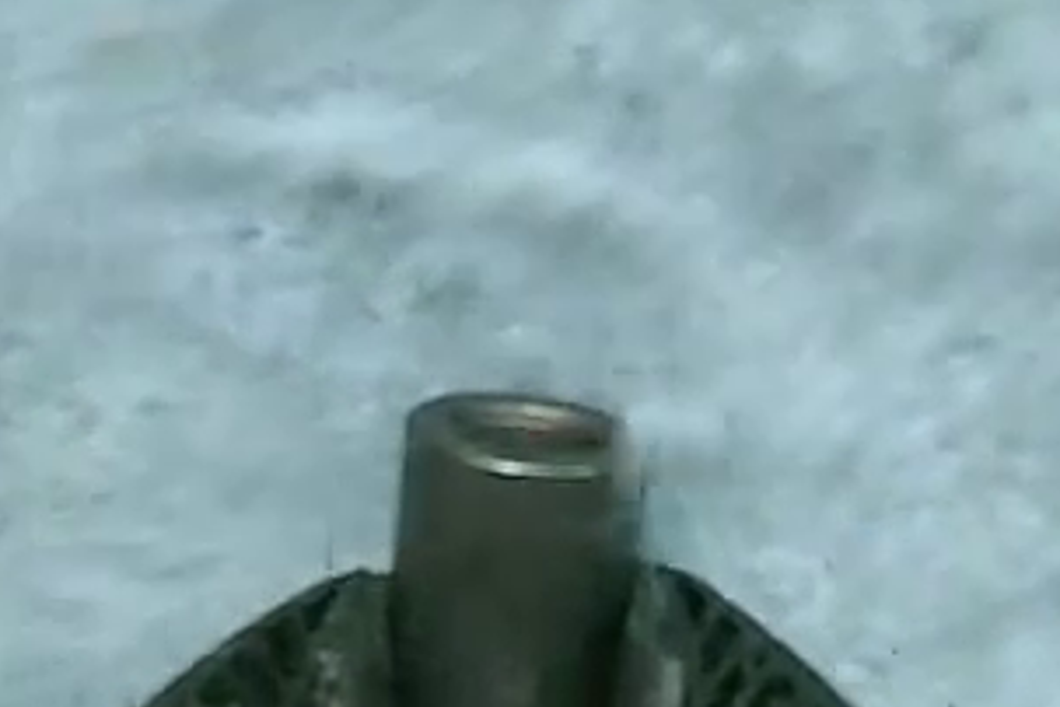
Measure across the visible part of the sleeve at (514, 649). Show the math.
Physical size ~ 2.5 cm
Endpoints: (323, 649), (683, 649)
Apparent size = 683 - 323 = 360 px
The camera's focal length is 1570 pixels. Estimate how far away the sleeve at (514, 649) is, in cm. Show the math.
Distance = focal length * physical size / apparent size = 1570 * 2.5 / 360 = 10.9 cm
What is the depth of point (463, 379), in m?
0.121
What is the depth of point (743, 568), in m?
0.123
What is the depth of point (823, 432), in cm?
11.9
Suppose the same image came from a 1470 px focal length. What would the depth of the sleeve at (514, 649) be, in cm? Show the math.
Distance = focal length * physical size / apparent size = 1470 * 2.5 / 360 = 10.2 cm
